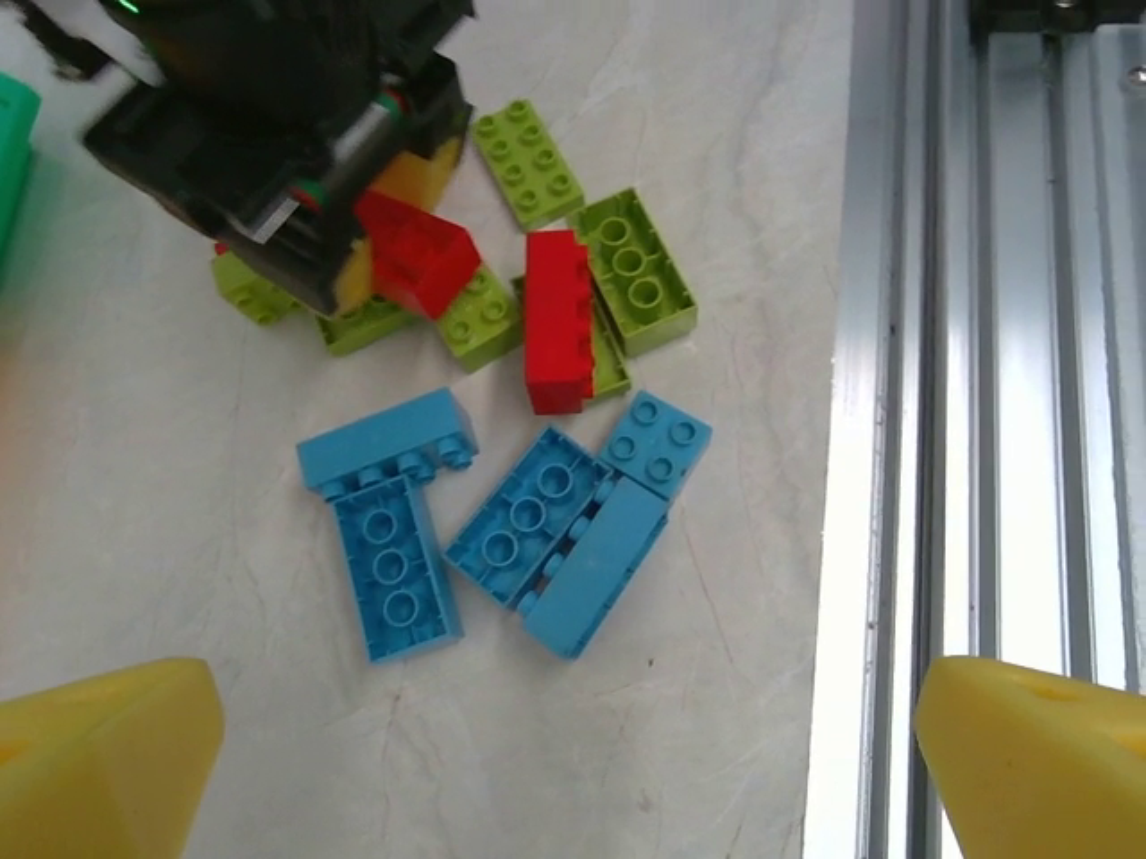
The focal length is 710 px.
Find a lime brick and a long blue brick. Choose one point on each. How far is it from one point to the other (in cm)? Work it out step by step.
Lime brick: pixel (539, 187), depth ≈ 31.7 cm
Long blue brick: pixel (606, 544), depth ≈ 24.1 cm
Difference across the image ≈ 15.1 cm
Depth difference = 31.7 − 24.1 = 7.6 cm
Distance = √(difference across the image² + depth difference²) = √(15.1² + 7.6²) = 16.9 cm
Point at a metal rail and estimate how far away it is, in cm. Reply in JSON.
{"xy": [985, 514], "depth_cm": 25.9}
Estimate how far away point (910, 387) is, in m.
0.280
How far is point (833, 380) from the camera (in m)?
0.282
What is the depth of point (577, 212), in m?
0.297
